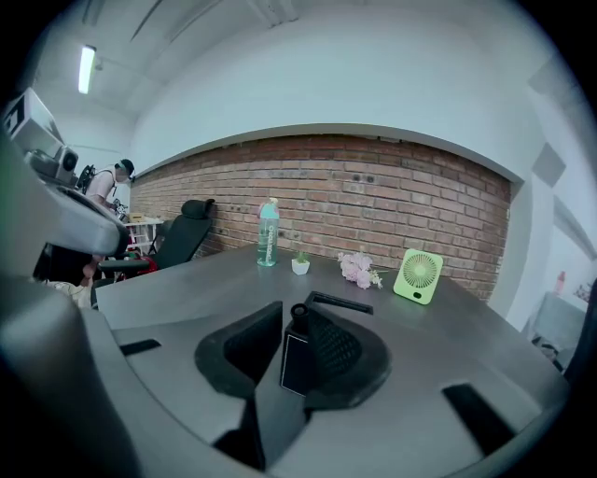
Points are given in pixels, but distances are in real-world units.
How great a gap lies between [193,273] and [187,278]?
4.2cm

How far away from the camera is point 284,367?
0.13 metres

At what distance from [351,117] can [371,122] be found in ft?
0.32

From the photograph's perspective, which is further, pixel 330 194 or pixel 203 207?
pixel 203 207

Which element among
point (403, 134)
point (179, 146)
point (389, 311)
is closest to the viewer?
point (389, 311)

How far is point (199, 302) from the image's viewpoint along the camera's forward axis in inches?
11.42

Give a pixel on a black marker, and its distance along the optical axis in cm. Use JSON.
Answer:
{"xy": [294, 362], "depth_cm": 12.2}

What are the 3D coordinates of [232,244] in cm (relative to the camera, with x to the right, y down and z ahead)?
(-48.0, 5.6, 97.8)

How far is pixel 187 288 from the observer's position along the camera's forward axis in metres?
0.32

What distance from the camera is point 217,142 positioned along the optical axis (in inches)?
31.73

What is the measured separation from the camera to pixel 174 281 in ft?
1.11

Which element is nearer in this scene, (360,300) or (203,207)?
(360,300)

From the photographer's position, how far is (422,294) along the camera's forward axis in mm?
353

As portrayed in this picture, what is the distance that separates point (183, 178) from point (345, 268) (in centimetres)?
162.2

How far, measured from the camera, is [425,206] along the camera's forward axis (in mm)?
577

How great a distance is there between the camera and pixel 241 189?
35.63 inches

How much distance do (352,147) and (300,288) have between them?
736mm

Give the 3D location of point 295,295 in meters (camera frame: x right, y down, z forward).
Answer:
(-0.009, 0.170, 0.389)
